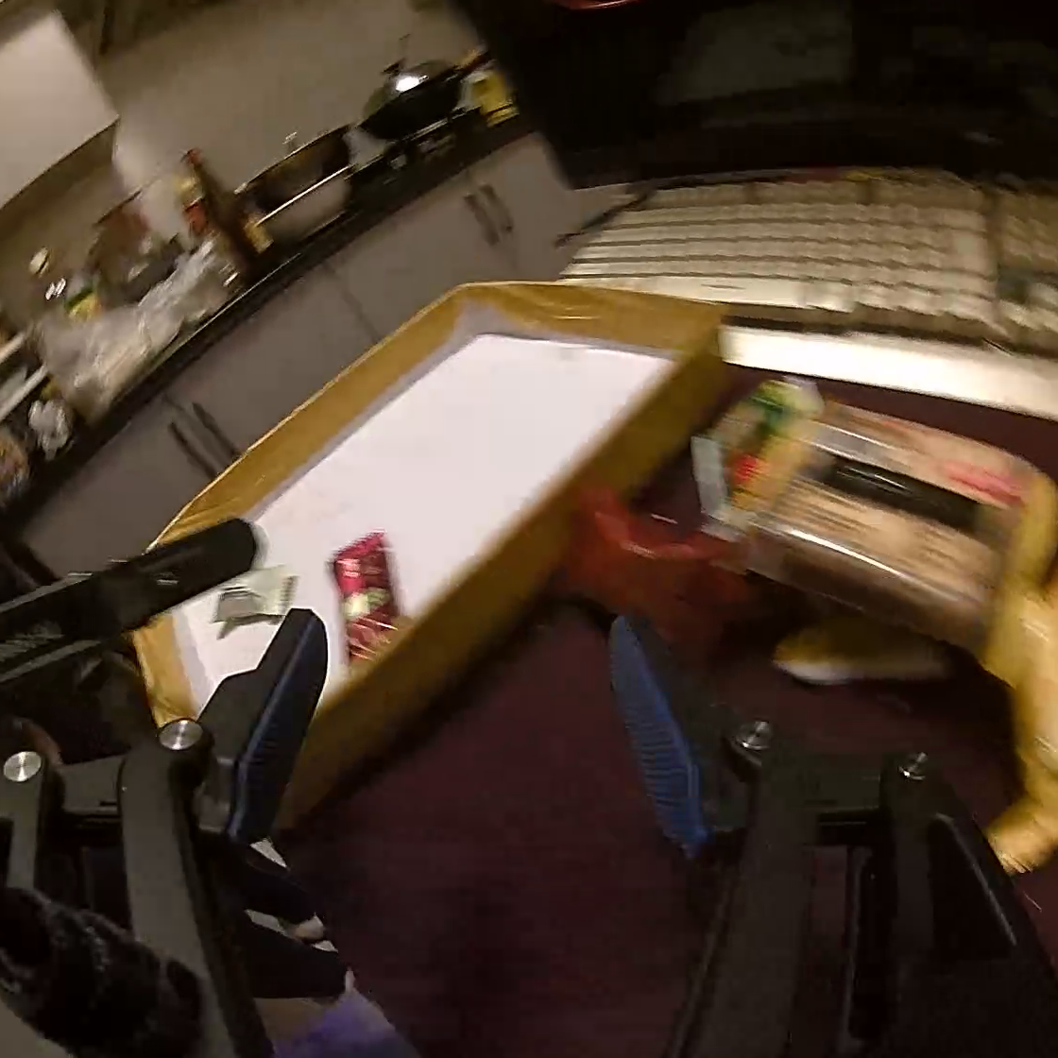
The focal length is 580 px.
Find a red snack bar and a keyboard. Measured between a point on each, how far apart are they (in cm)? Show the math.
Red snack bar: pixel (366, 587), depth ≈ 26.4 cm
Keyboard: pixel (853, 245), depth ≈ 25.2 cm
Difference in the image plane ≈ 31.4 cm
Depth difference = 26.4 - 25.2 = 1.2 cm
Distance = √(difference in the image plane² + depth difference²) = √(31.4² + 1.2²) = 31.4 cm
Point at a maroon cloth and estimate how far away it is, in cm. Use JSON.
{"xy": [531, 869], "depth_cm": 14.7}
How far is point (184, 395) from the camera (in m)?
0.93
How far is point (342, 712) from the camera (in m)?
0.19
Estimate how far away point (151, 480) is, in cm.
92.3
